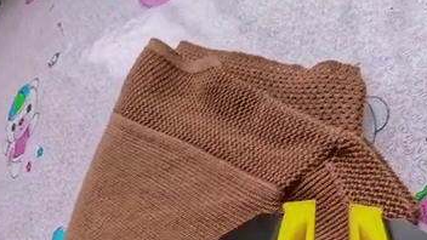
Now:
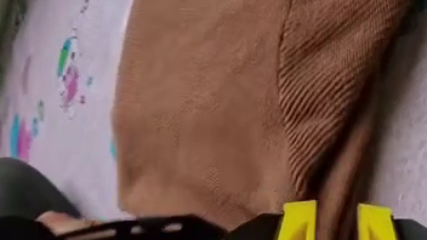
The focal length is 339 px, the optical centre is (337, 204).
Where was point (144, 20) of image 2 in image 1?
[111, 162]
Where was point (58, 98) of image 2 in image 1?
[3, 144]
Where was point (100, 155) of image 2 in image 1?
[37, 238]
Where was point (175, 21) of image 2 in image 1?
[143, 186]
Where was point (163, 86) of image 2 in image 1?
out of view
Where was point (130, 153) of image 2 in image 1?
out of view
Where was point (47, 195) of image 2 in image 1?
out of view
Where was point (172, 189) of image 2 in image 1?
out of view
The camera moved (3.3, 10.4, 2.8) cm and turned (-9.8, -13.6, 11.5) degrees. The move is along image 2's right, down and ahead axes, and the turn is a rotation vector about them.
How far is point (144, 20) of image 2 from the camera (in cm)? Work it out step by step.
In image 1: (111, 162)
Lens distortion: too large to triangulate
Depth by eye ≈ 22.3 cm
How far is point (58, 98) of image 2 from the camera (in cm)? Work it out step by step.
In image 1: (3, 144)
Lens distortion: too large to triangulate
Depth by eye ≈ 42.6 cm
